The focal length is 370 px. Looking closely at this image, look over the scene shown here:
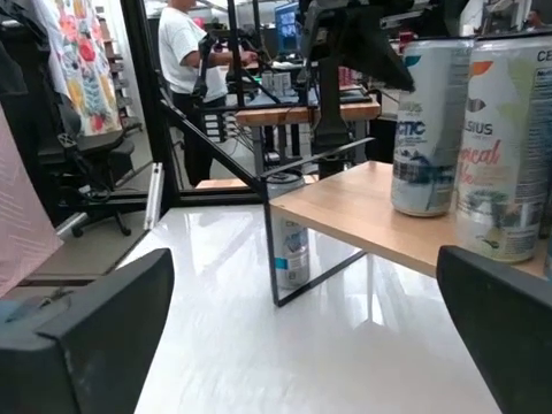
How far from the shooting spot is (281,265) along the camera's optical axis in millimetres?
505

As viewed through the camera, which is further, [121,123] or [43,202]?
[121,123]

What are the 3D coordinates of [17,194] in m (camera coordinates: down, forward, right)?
(-0.078, 2.353, -1.674)

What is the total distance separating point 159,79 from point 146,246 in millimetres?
334

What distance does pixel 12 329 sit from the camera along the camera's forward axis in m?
0.06

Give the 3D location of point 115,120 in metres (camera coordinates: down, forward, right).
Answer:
(-0.855, 3.614, -1.581)

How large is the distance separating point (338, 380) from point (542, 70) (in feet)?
1.03

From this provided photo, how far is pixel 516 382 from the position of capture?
0.08m

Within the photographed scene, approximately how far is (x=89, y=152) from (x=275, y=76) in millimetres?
1416

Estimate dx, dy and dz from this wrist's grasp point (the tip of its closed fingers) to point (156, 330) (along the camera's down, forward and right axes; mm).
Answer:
(13, -15, -39)

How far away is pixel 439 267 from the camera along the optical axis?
10.7 centimetres

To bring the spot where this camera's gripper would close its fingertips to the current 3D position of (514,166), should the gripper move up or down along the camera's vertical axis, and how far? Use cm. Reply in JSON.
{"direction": "up", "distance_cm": 4.5}

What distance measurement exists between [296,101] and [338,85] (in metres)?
1.70

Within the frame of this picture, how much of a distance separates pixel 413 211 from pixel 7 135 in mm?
2710

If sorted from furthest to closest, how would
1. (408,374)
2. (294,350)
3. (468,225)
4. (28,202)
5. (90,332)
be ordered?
(28,202) → (294,350) → (408,374) → (468,225) → (90,332)

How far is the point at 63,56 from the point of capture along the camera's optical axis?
3.01 metres

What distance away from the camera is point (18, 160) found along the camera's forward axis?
237.0 centimetres

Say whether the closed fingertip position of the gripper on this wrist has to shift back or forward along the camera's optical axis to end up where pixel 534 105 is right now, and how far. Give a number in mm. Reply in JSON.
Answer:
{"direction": "forward", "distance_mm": 121}

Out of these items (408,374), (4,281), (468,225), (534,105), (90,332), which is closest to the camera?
(90,332)

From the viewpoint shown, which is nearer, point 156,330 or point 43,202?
point 156,330

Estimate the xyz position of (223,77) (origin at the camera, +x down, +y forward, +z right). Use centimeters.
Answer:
(-96.1, 274.8, -39.0)

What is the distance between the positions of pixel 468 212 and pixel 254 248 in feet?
1.34

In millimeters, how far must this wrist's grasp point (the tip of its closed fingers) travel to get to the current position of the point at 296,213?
284

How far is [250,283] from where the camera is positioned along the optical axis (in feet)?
1.79

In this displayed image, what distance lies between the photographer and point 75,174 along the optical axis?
33.77 inches

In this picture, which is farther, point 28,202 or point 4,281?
point 28,202

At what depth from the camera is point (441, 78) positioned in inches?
11.93
